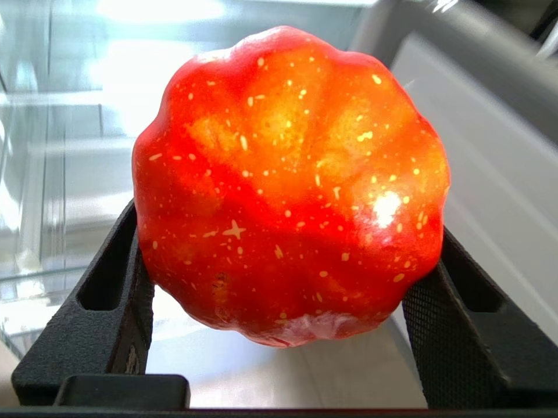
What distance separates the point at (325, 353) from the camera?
The point at (325, 353) sits about 138.4 centimetres away.
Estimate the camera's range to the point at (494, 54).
The point at (494, 54) sits about 34.1 centimetres away.
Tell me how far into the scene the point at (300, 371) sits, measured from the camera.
I'd say 132.6 centimetres.
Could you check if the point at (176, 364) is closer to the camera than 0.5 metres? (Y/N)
N
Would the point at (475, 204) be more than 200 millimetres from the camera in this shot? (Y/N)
Y
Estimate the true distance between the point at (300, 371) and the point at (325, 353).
Roughly 11.6 centimetres.
